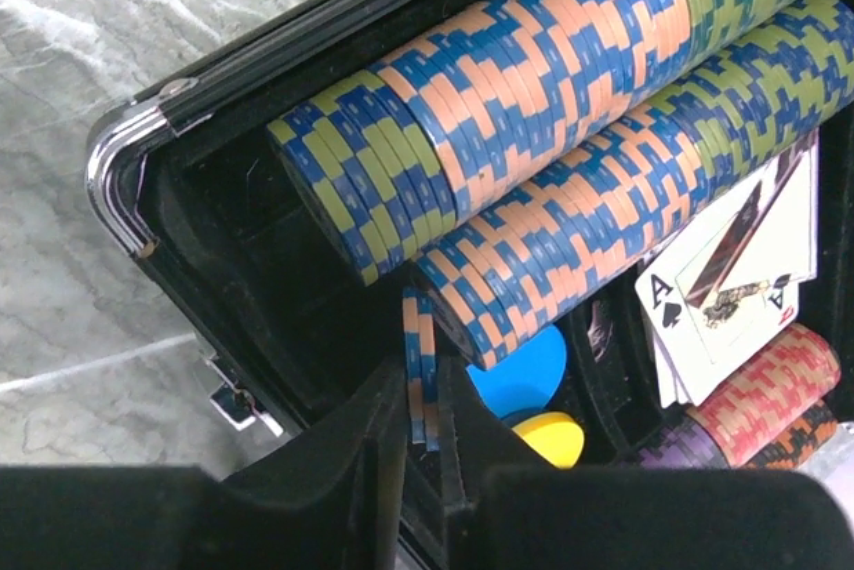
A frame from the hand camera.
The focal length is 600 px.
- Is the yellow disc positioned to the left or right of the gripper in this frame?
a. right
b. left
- a. right
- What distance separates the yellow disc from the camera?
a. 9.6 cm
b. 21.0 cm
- b. 21.0 cm
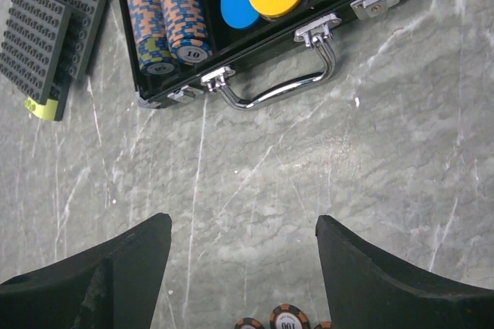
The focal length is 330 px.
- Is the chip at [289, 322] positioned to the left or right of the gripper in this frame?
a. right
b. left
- a. right
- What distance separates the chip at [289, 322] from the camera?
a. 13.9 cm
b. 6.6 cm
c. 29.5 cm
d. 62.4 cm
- c. 29.5 cm
